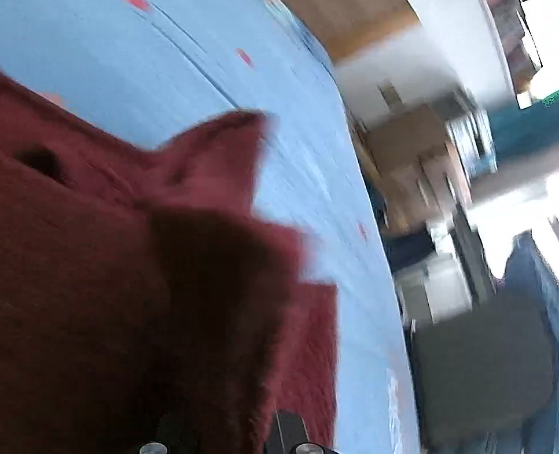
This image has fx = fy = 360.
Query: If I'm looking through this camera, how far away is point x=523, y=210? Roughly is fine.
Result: 1.9 m
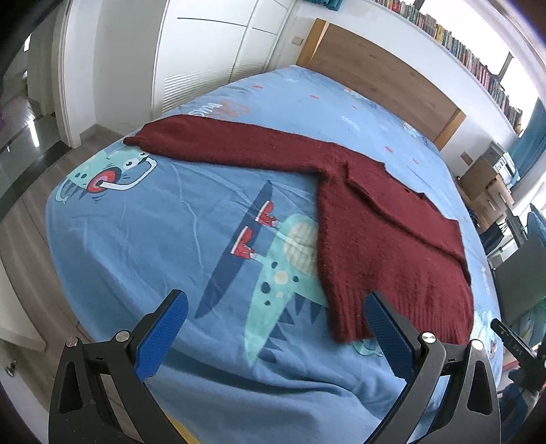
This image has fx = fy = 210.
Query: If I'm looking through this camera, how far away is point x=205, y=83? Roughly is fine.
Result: 0.9 m
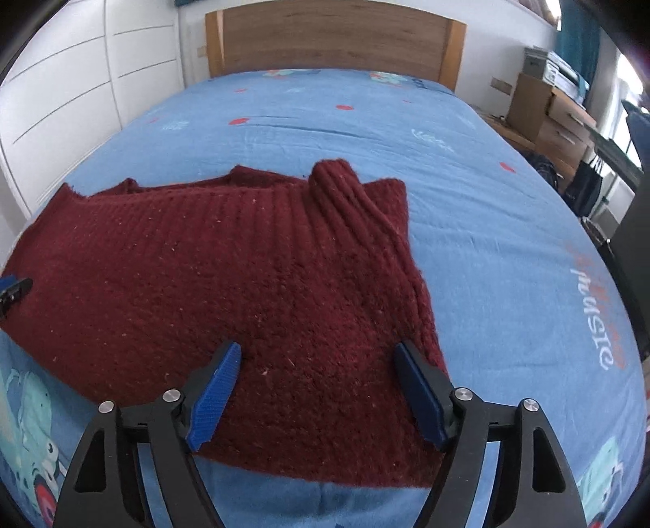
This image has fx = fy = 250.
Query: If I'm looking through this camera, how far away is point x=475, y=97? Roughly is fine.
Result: 1.1 m
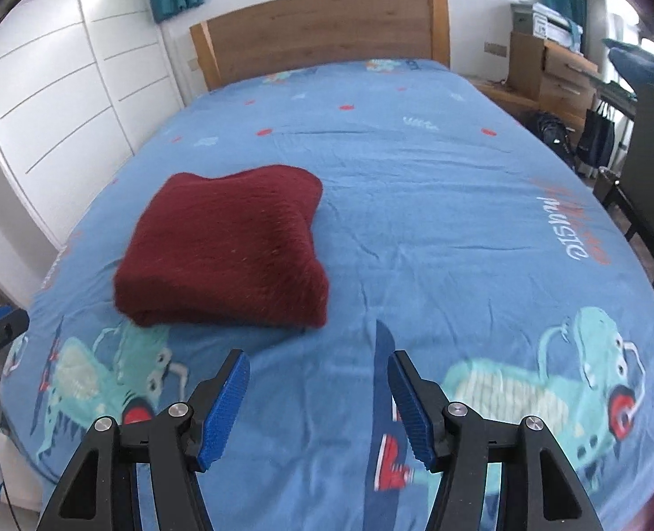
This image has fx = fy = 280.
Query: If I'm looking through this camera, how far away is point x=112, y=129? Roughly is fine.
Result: 1.0 m
